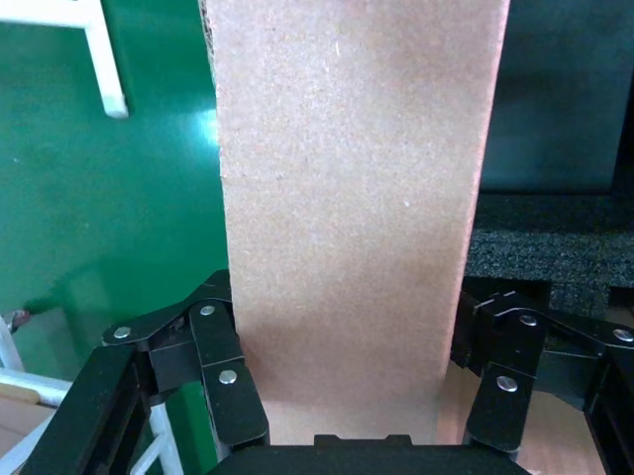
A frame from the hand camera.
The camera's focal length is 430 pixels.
Do you think point column 152, row 133 or point column 565, row 257 is closer to the camera?
point column 565, row 257
In terms of distance to the camera, which is greater: point column 35, row 429 or point column 71, row 46?
point column 71, row 46
Tell me if point column 71, row 228 is farther away than point column 586, row 296.
Yep.
If I drew a straight line from point column 71, row 46 to point column 586, row 296, how long would it be? Measure in centimetres. A rough figure will do.
136
Depth to point column 74, row 128, please. Measure in centimetres. A rough figure will do.
129
how far between point column 74, row 128 and point column 35, row 429
Measure in centimetres. A rough figure will do.
85
